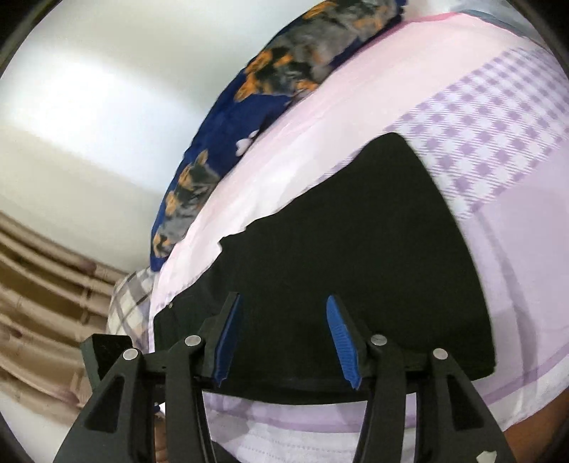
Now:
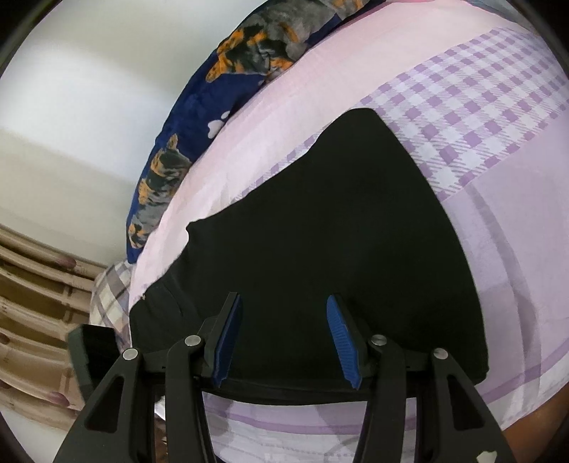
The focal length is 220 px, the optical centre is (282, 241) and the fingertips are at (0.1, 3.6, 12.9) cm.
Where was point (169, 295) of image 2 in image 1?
[199, 304]
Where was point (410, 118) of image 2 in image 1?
[429, 149]
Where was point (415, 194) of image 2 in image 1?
[432, 221]
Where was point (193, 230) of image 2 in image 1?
[225, 245]
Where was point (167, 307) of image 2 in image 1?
[196, 315]
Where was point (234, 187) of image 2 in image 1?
[266, 204]
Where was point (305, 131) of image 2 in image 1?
[334, 154]
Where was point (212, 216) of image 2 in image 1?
[244, 231]
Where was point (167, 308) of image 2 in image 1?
[196, 317]
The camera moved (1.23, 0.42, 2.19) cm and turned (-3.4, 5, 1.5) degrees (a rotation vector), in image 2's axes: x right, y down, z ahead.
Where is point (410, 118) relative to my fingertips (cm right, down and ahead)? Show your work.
In image 1: (429, 149)
Lens distortion: too large to triangulate
Estimated depth ≈ 13.7 cm
Right of the camera ≈ 10.5 cm
Down from the camera ≈ -10.0 cm
From the fingertips = (right, down, depth) − fingertips = (10.5, -10.0, 13.7) − (0.1, 3.6, 12.9) = (10.4, -13.6, 0.8) cm
Would the fingertips close on that exact spot? no
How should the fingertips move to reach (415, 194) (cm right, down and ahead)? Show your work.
In image 1: (432, 221)
Lens distortion: too large to triangulate
Estimated depth ≈ 11.9 cm
Right of the camera ≈ 8.4 cm
Down from the camera ≈ -2.9 cm
From the fingertips = (right, down, depth) − fingertips = (8.4, -2.9, 11.9) − (0.1, 3.6, 12.9) = (8.3, -6.5, -1.0) cm
Would the fingertips close on that exact spot? no
